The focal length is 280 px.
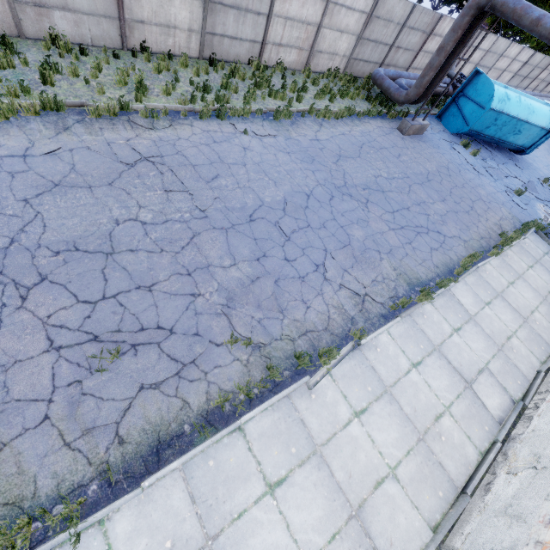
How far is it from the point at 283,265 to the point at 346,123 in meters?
9.38

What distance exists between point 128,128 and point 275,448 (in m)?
8.68

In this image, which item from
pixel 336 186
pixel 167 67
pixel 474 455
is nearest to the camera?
pixel 474 455

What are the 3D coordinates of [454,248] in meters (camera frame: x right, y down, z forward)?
(6.16, -0.90, 9.45)

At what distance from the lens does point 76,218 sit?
567 centimetres

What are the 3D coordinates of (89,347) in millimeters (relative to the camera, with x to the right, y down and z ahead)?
(-2952, 1157, 4383)

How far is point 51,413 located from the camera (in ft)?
12.7

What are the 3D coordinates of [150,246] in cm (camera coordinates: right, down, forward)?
(-264, -61, 584)

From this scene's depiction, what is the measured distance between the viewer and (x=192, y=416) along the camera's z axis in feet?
14.3

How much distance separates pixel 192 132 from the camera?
8.52 m

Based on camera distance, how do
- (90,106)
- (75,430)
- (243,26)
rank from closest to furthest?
(75,430), (90,106), (243,26)

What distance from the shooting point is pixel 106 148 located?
22.9 ft

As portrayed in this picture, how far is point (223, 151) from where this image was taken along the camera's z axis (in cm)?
846

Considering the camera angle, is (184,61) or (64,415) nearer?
(64,415)

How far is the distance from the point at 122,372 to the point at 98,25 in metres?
11.5

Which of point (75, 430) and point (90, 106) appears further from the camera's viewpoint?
point (90, 106)

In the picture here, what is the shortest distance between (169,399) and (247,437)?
4.61 feet

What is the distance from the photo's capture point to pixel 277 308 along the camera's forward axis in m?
5.92

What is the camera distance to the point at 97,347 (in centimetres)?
443

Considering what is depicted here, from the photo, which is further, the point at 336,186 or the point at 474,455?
the point at 336,186

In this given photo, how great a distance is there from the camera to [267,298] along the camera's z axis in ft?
19.4

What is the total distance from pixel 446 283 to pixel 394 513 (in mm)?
5773

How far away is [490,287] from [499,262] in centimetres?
176
